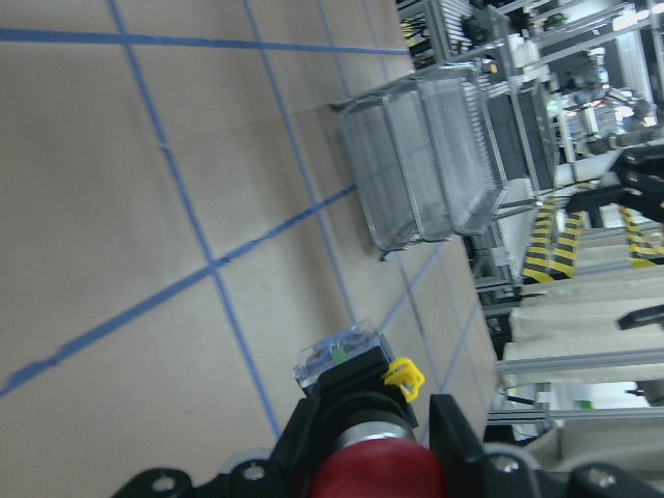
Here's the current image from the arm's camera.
The distance from the camera to pixel <309, 47> comes out to 859 millimeters.
The segment joining pixel <27, 259> and pixel <450, 376> has a length of 1035 millimeters.
From pixel <368, 116> to pixel <173, 52> it is 356 millimeters.
The range from the camera to pixel <27, 259> is 359 millimeters.
The image puts pixel <368, 116> at a depth of 810 millimeters.
The distance from the camera to pixel <450, 376> is 1200 millimeters.
How much farther pixel <366, 66> is than pixel <173, 52> from the camera: 527 millimeters.
Seen from the camera, pixel <421, 266> lies at a depth of 1185 millimeters.
